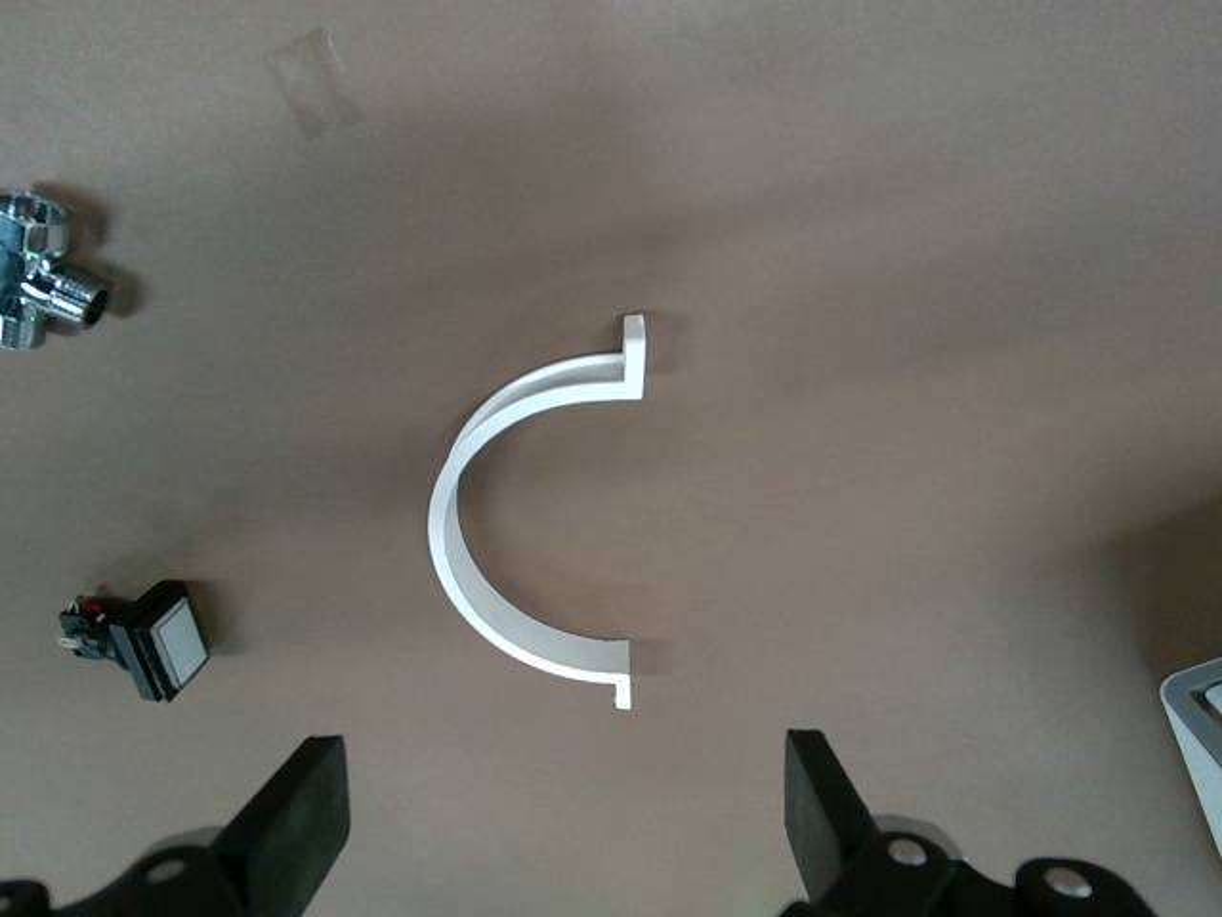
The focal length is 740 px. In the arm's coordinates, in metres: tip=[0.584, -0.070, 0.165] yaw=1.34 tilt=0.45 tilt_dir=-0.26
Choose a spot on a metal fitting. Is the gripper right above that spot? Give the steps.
Metal fitting: pixel (48, 285)
Going straight down, the gripper lands at: (596, 405)
Offset right in the picture ~ -0.201 m
Offset up in the picture ~ 0.060 m
Picture right, in the arm's axes = (cos(yaw), sin(yaw)) = (cos(1.34), sin(1.34)) = (0.229, 0.973)
Picture up, in the arm's axes = (-sin(yaw), cos(yaw)) = (-0.973, 0.229)
Move = offset right * picture right + offset up * picture up = -0.201 * (0.229, 0.973) + 0.060 * (-0.973, 0.229) = (-0.104, -0.182) m
Goal = tip + move = (0.584, -0.070) + (-0.104, -0.182) = (0.480, -0.252) m
Distance to move = sqrt((-0.104)**2 + (-0.182)**2) = 0.210 m
Lined up (within 0.02 m)? 0.210 >= 0.02, so no
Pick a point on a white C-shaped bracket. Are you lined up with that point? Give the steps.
White C-shaped bracket: pixel (470, 583)
Going straight down, the gripper lands at: (596, 405)
Offset right in the picture ~ -0.060 m
Offset up in the picture ~ -0.085 m
Picture right, in the arm's axes = (cos(yaw), sin(yaw)) = (cos(1.34), sin(1.34)) = (0.229, 0.973)
Picture up, in the arm's axes = (-sin(yaw), cos(yaw)) = (-0.973, 0.229)
Move = offset right * picture right + offset up * picture up = -0.060 * (0.229, 0.973) + (-0.085) * (-0.973, 0.229) = (0.069, -0.078) m
Goal = tip + move = (0.584, -0.070) + (0.069, -0.078) = (0.653, -0.148) m
Distance to move = sqrt(0.069**2 + (-0.078)**2) = 0.104 m
Lined up (within 0.02 m)? 0.104 >= 0.02, so no
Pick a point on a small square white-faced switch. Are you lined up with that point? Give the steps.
Small square white-faced switch: pixel (147, 639)
Going straight down, the gripper lands at: (596, 405)
Offset right in the picture ~ -0.210 m
Offset up in the picture ~ -0.102 m
Picture right, in the arm's axes = (cos(yaw), sin(yaw)) = (cos(1.34), sin(1.34)) = (0.229, 0.973)
Picture up, in the arm's axes = (-sin(yaw), cos(yaw)) = (-0.973, 0.229)
Move = offset right * picture right + offset up * picture up = -0.210 * (0.229, 0.973) + (-0.102) * (-0.973, 0.229) = (0.051, -0.228) m
Goal = tip + move = (0.584, -0.070) + (0.051, -0.228) = (0.635, -0.298) m
Distance to move = sqrt(0.051**2 + (-0.228)**2) = 0.234 m
Lined up (within 0.02 m)? 0.234 >= 0.02, so no
